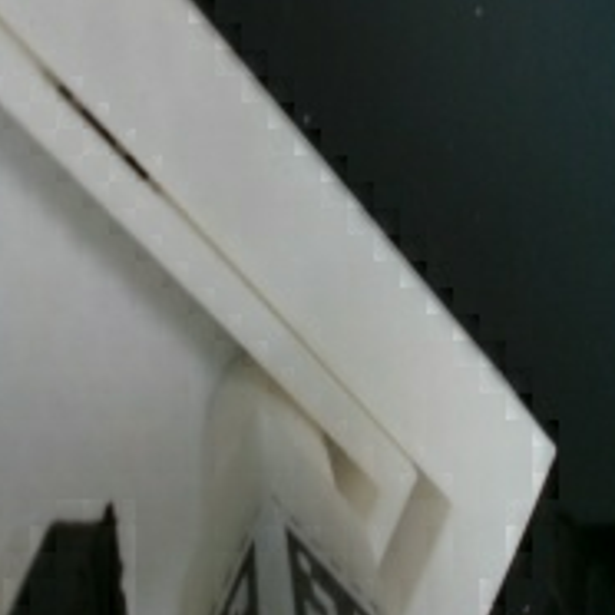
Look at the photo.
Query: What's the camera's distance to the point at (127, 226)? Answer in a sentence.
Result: Its depth is about 106 mm.
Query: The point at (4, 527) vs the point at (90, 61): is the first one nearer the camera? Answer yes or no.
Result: no
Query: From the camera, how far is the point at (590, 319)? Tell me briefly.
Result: 158 mm or so.
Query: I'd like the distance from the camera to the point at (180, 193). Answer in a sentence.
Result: It's 106 mm away.
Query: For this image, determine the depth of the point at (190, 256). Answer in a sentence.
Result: That's 109 mm.
